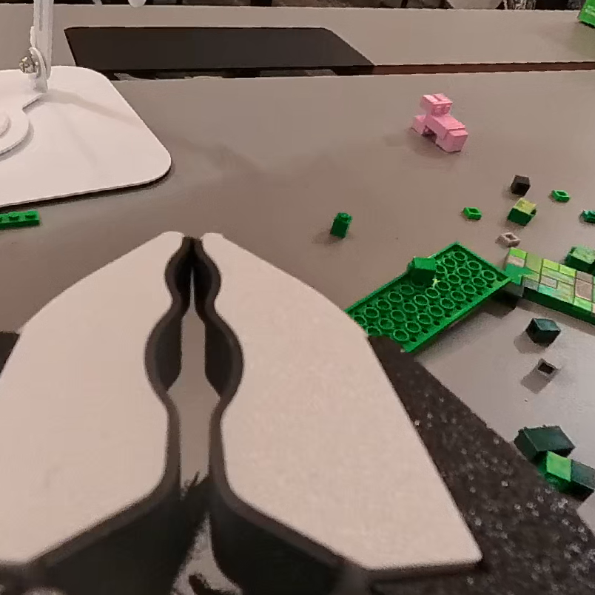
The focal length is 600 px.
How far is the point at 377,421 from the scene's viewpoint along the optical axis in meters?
0.085

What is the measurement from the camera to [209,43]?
51.0cm

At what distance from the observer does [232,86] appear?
44.6cm

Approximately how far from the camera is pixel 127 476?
0.071 m

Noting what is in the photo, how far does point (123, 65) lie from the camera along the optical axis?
17.38 inches
